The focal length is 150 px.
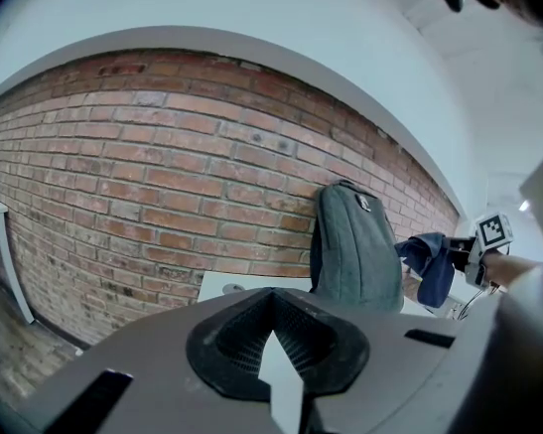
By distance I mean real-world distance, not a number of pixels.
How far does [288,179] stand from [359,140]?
0.36 meters

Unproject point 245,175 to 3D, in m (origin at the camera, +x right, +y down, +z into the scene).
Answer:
(-0.075, -0.123, 0.424)

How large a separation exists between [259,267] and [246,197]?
0.24m

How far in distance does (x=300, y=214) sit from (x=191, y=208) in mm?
342

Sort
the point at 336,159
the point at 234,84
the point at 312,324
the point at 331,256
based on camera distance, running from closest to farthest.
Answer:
the point at 312,324, the point at 331,256, the point at 234,84, the point at 336,159

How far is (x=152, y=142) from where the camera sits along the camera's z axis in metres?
0.33

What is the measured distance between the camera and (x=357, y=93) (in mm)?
354

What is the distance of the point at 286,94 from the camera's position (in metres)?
0.41

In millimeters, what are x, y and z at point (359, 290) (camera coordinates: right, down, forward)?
(186, 154, 270)

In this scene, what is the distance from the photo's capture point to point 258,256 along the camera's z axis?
18.87 inches

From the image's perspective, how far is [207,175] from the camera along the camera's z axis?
0.40 m

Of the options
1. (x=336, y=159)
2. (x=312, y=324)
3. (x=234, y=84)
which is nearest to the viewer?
(x=312, y=324)

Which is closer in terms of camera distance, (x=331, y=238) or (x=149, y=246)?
(x=331, y=238)

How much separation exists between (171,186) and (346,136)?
2.045ft

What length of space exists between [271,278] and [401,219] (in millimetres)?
763

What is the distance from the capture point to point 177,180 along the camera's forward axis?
373 millimetres

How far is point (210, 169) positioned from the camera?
15.54 inches

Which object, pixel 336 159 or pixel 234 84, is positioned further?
pixel 336 159

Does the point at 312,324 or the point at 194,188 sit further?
the point at 194,188

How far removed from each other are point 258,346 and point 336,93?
62.6 centimetres

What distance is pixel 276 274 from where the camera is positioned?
0.51 m

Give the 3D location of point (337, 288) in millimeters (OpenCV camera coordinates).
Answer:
(142, 155, 291)

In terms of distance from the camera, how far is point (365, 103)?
15.11 inches
